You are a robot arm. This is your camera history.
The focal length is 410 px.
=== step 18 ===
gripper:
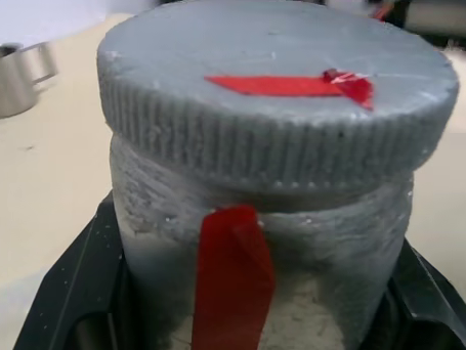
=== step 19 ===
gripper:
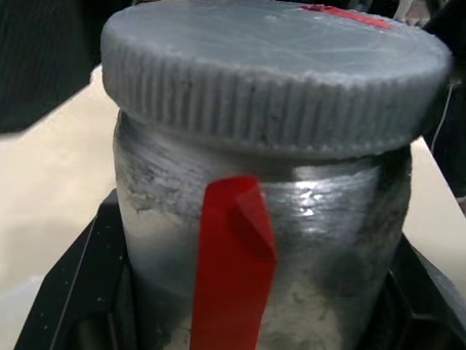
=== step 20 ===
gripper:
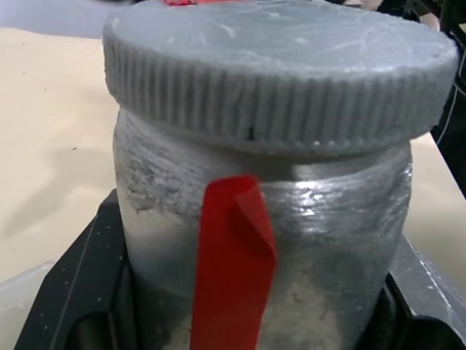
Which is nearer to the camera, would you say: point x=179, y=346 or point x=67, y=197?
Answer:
Point x=179, y=346
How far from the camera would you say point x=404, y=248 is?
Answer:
71 mm
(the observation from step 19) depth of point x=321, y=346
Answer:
63 mm
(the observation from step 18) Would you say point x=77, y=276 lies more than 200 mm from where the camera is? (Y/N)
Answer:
N
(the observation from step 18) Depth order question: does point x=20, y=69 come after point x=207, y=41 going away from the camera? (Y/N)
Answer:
Y
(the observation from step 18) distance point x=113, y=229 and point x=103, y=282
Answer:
11 mm
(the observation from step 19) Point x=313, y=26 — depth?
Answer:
65 mm
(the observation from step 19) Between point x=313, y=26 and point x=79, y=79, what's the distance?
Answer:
42 mm
